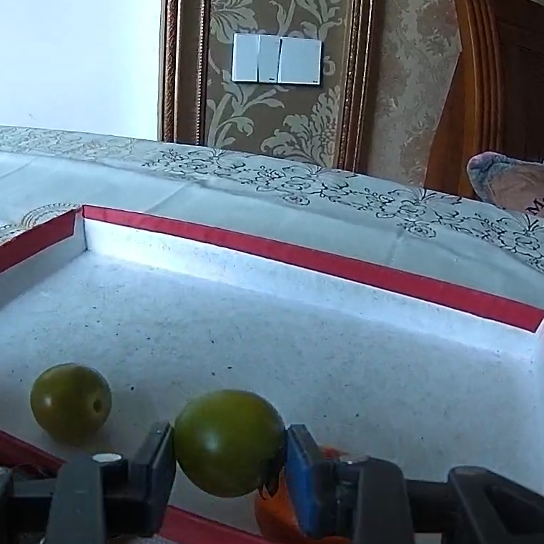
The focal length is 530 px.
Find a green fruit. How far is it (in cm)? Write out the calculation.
Location: (228, 452)
Opposite edges: (229, 389), (229, 498)
Span in the image = 498 - 389 = 109 px
True span ≈ 2.9 cm
Distance from the camera = focal length · true span / span in the image = 530 · 2.9 / 109 = 14.1 cm
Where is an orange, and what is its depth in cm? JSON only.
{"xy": [280, 522], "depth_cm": 16.6}
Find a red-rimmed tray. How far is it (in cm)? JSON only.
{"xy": [316, 266], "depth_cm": 31.6}
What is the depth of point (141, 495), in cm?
9.4
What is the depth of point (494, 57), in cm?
98.1
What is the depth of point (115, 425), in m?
0.232
